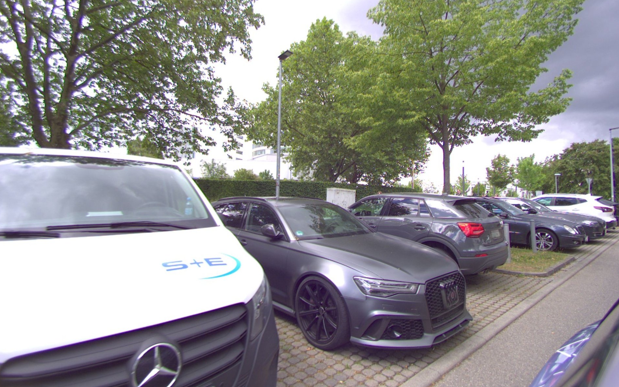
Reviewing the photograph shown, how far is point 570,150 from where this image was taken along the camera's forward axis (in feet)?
158

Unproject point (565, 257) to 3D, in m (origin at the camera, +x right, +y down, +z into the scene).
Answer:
(5.72, 1.38, 7.30)

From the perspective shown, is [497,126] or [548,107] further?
[497,126]

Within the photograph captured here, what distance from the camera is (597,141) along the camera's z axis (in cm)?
4648

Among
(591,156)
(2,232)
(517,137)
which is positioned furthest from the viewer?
(591,156)

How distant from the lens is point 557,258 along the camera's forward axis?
7325 mm

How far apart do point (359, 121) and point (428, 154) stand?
2767cm

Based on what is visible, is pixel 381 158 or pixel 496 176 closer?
pixel 381 158

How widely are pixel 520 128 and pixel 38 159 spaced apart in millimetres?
10388

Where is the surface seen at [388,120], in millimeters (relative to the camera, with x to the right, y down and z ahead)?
(2210, -1968, 9032)

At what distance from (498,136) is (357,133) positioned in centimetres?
388

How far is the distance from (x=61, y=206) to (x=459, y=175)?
6671 centimetres

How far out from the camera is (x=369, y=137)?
30.1 feet

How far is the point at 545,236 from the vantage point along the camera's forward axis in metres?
8.89

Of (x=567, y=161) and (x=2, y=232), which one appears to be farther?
(x=567, y=161)

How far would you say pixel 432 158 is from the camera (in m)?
33.8

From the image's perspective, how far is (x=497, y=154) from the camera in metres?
30.0

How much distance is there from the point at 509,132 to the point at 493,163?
953 inches

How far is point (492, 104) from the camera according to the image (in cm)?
708

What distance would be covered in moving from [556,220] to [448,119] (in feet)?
13.0

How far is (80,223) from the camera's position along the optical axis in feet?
6.38

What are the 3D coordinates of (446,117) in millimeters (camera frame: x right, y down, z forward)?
(3679, -1965, 8755)

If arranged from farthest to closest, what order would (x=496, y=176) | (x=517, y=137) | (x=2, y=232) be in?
(x=496, y=176) → (x=517, y=137) → (x=2, y=232)
